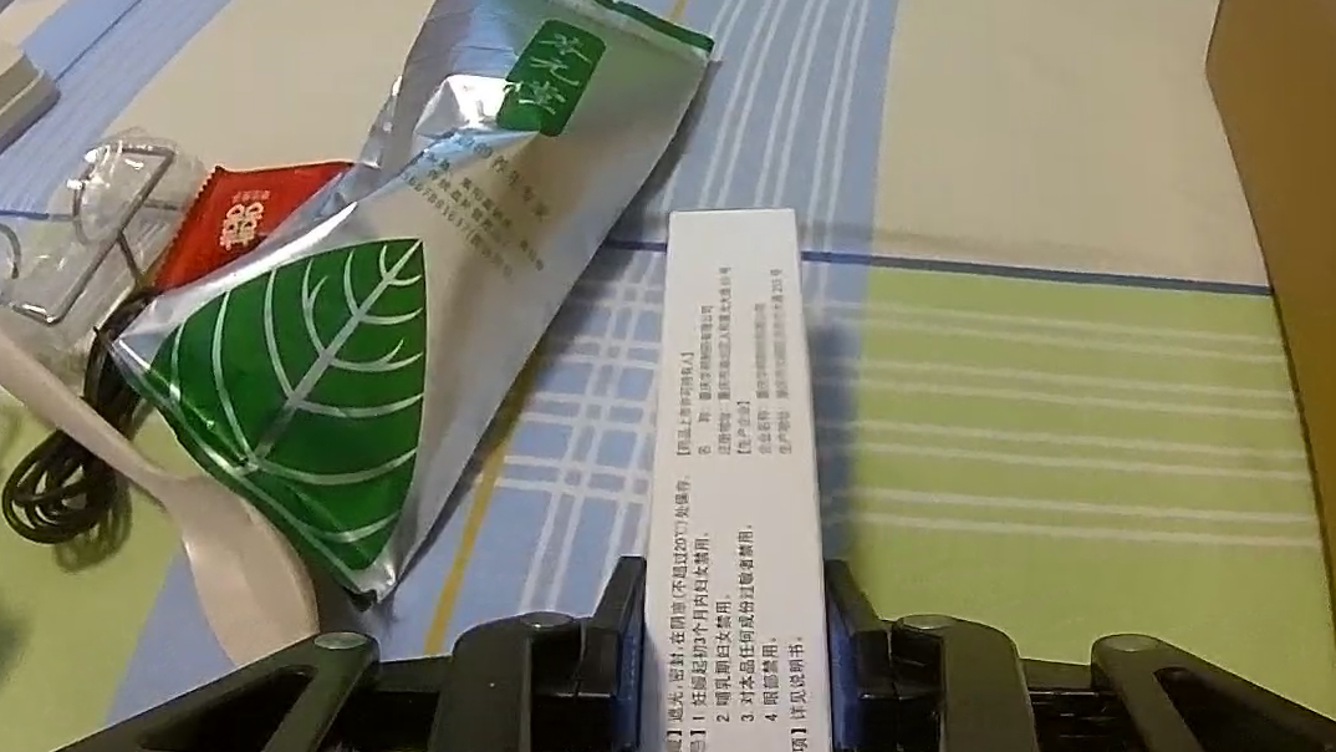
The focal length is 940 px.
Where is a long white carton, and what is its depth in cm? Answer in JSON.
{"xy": [735, 640], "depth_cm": 11.5}
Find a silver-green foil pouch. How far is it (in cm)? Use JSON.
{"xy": [335, 370], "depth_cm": 18.0}
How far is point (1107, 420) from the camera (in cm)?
19.7
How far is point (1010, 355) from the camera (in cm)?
21.0
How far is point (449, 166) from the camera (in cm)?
19.8
